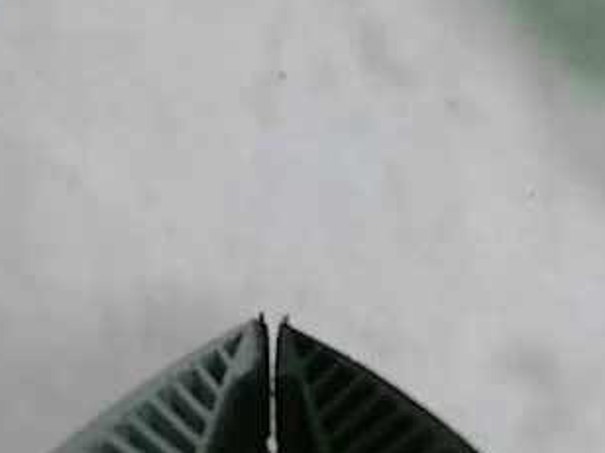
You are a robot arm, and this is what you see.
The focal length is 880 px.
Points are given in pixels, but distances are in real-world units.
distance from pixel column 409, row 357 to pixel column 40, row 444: 74 mm.
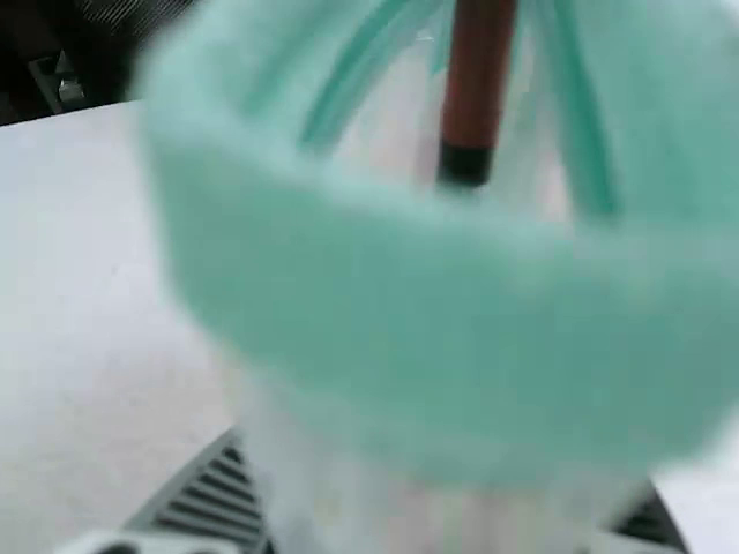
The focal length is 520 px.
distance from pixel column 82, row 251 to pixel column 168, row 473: 166 mm.
